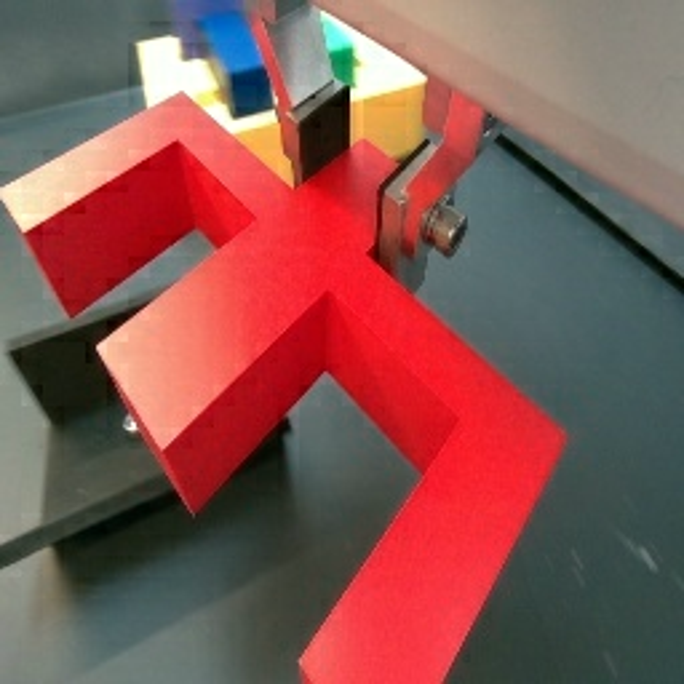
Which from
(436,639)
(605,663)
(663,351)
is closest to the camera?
(436,639)

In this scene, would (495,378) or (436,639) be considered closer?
(436,639)

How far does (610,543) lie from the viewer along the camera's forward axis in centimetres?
18.8

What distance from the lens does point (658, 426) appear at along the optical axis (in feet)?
0.725

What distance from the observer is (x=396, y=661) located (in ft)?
0.246

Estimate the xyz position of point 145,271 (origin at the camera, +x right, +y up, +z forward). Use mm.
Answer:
(-144, 40, 317)

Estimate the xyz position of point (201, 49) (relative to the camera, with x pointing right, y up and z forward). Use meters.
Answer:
(-0.134, 0.221, 0.418)

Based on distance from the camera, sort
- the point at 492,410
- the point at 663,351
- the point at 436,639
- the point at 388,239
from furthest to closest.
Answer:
the point at 663,351
the point at 388,239
the point at 492,410
the point at 436,639

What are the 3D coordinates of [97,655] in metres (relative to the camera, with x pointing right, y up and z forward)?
(-0.098, -0.098, 0.171)

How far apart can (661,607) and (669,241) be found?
198mm

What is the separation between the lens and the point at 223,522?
20.2cm

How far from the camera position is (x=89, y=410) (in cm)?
23.3

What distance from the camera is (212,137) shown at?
14.5cm

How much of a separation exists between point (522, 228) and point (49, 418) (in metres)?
0.336

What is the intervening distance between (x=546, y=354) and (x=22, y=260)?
39.2 cm

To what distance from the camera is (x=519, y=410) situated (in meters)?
0.100

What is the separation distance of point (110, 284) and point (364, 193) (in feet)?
0.308

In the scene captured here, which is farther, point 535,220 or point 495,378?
point 535,220

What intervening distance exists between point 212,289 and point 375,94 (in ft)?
0.946

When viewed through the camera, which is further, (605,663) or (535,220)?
(535,220)

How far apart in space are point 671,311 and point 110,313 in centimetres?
34.0

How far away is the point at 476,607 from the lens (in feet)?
0.262

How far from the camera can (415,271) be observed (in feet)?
0.439
